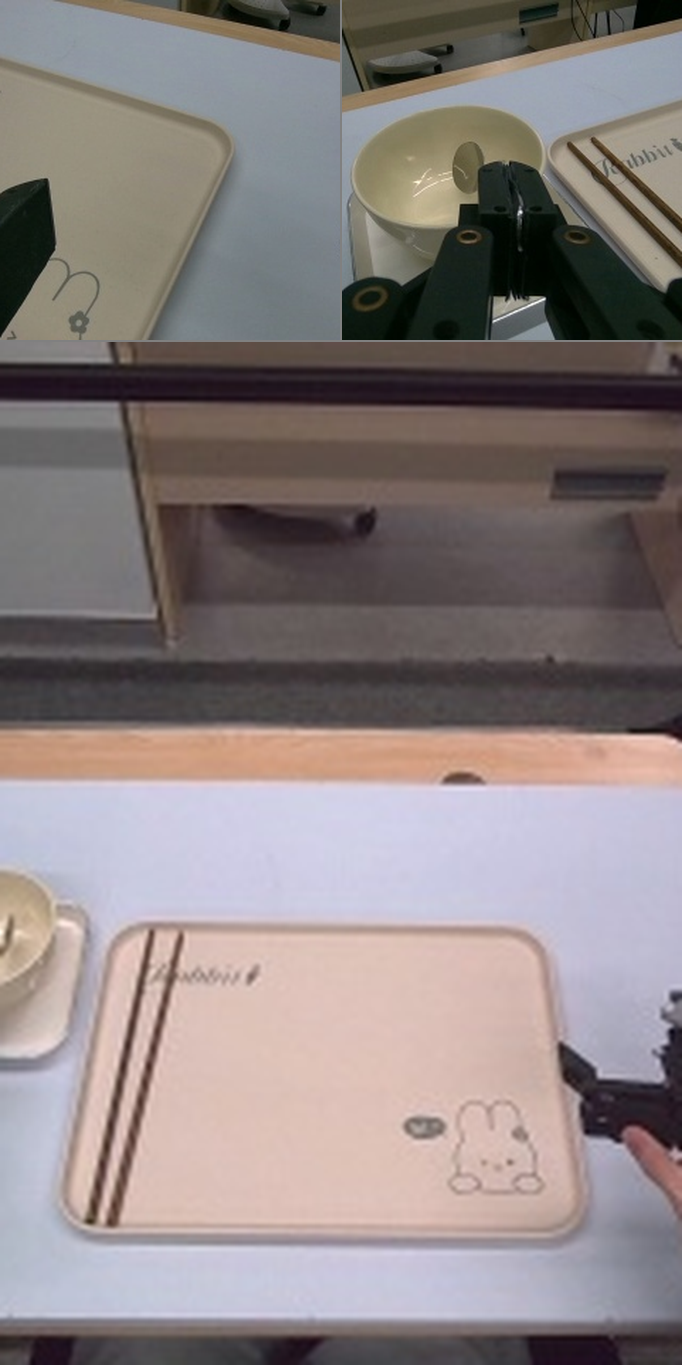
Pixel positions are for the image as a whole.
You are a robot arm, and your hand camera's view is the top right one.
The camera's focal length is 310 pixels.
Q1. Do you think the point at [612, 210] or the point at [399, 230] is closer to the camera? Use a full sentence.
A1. In the depth comparison of the point at [612, 210] and the point at [399, 230], the closer one is the point at [399, 230].

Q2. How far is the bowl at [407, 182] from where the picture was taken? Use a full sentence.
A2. The bowl at [407, 182] is at a depth of 22.8 cm.

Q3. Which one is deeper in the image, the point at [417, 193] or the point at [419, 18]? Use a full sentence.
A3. Of the point at [419, 18] and the point at [417, 193], the more distant from the viewpoint is the point at [419, 18].

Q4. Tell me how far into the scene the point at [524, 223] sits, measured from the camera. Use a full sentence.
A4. Along the camera's viewing axis, the point at [524, 223] is 8.3 cm out.

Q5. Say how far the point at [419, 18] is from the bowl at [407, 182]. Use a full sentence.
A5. The distance from the point at [419, 18] to the bowl at [407, 182] is 128.1 cm.

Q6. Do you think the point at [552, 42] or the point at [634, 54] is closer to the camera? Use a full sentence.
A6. Of the two, the point at [552, 42] and the point at [634, 54], the one nearest the camera is the point at [634, 54].

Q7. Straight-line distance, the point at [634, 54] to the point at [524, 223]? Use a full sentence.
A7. Measured point to point, the point at [634, 54] and the point at [524, 223] are 46.5 cm apart.

